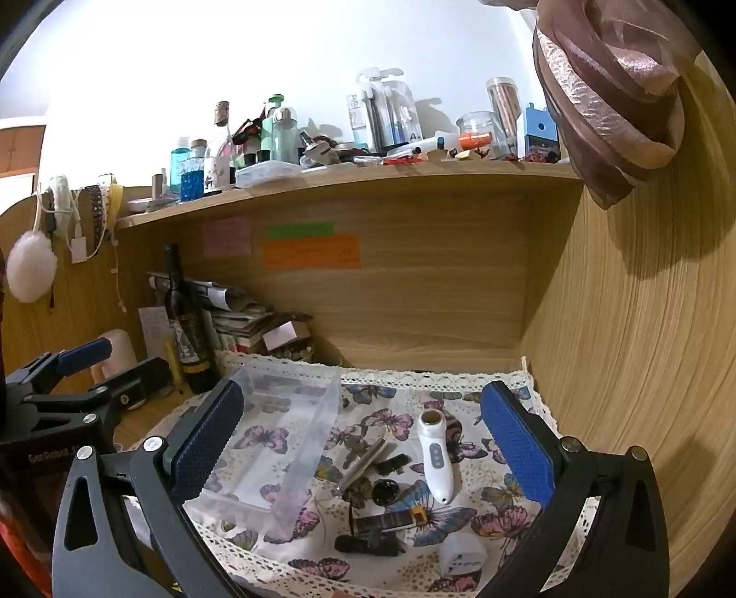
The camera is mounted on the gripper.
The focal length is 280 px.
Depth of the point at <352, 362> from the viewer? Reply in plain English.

Roughly 59.0 centimetres from the viewpoint.

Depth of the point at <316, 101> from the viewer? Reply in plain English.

Roughly 46.8 centimetres from the viewpoint.

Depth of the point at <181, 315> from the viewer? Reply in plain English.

Roughly 43.5 centimetres from the viewpoint.

